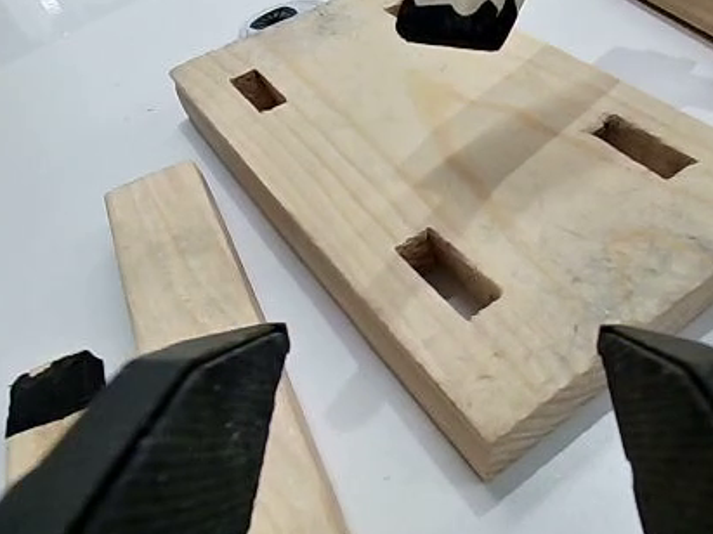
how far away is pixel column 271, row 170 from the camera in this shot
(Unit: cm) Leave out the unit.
20

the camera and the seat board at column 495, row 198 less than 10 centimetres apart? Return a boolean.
false

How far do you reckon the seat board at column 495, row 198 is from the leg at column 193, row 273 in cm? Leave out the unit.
10

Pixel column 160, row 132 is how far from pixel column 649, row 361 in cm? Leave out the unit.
27

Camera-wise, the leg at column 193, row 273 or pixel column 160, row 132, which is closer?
leg at column 193, row 273

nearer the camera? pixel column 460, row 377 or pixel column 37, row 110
pixel column 460, row 377

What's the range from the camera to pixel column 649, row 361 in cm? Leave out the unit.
7

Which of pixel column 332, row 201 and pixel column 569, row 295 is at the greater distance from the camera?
pixel column 332, row 201

